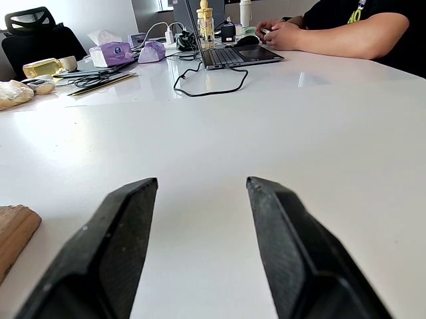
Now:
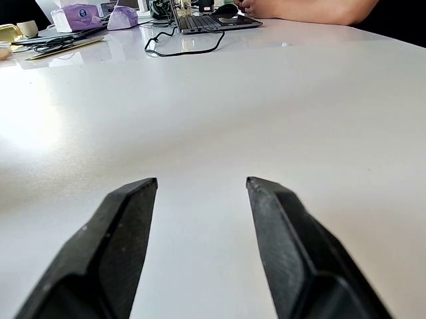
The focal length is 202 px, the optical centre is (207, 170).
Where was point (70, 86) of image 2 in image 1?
[108, 126]
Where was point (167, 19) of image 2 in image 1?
[192, 51]
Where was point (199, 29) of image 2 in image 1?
[223, 65]
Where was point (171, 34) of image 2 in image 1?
[196, 69]
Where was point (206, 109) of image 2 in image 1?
[231, 157]
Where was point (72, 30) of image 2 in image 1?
[107, 66]
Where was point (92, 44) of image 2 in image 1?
[125, 79]
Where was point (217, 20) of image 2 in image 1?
[239, 54]
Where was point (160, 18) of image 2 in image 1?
[185, 50]
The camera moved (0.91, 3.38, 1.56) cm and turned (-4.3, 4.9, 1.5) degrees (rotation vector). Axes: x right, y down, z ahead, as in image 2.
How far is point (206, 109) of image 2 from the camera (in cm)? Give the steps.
In image 1: (231, 157)
Lens distortion: small
With the camera's turn undone = (231, 157) rotated by (4.3, -4.9, -1.5) degrees = (213, 141)
Parallax in y = 141 - 109 = 32 px
Pixels from centre = 141 - 170 = -29 px
Depth = (focal length * move down - pixels from centre * move ahead) / parallax = (202 * 3.38 - (-29) * 1.56) / 32 = (682.76 - (-45.24)) / 32 = 728 / 32 = 22.8 cm
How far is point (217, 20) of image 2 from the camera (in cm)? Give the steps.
In image 1: (239, 54)
Lens distortion: small
With the camera's turn undone = (239, 54) rotated by (4.3, -4.9, -1.5) degrees = (219, 34)
Parallax in y = 34 - 20 = 14 px
Pixels from centre = 34 - 170 = -136 px
Depth = (focal length * move down - pixels from centre * move ahead) / parallax = (202 * 3.38 - (-136) * 1.56) / 14 = (682.76 - (-212.16)) / 14 = 894.92 / 14 = 63.9 cm
